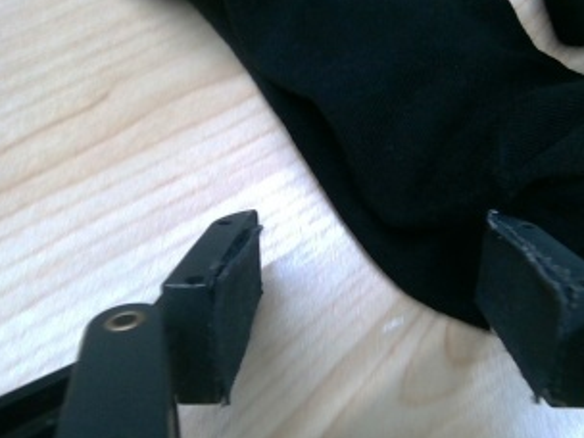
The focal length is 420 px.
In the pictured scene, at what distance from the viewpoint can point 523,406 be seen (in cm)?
9.1

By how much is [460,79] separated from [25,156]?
0.128 m

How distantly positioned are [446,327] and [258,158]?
0.235ft

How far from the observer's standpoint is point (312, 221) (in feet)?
0.382

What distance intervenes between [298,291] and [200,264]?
0.039 metres

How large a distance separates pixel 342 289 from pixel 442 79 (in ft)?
0.201

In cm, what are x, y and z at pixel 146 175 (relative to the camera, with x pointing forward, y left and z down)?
(12.7, 4.2, -1.3)

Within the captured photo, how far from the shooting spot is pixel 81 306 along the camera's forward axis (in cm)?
11.0

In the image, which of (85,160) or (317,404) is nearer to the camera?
(317,404)

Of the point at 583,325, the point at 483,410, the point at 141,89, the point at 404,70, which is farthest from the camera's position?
the point at 141,89

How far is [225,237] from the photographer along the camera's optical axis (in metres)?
0.083

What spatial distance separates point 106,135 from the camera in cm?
13.5

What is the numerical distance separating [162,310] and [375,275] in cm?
5.7

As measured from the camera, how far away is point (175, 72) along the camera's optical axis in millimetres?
147

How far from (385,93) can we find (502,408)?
0.083 meters

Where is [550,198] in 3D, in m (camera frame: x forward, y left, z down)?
(0.094, -0.062, -0.005)

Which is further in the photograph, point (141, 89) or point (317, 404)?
point (141, 89)

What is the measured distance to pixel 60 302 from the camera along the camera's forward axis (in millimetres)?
110

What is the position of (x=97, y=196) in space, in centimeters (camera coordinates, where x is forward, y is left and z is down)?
(12.5, 5.5, -0.6)

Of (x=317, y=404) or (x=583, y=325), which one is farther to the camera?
(x=317, y=404)

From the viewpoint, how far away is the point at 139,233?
11.8 cm

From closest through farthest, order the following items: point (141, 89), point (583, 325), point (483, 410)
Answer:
point (583, 325), point (483, 410), point (141, 89)

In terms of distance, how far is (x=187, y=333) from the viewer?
0.069 m
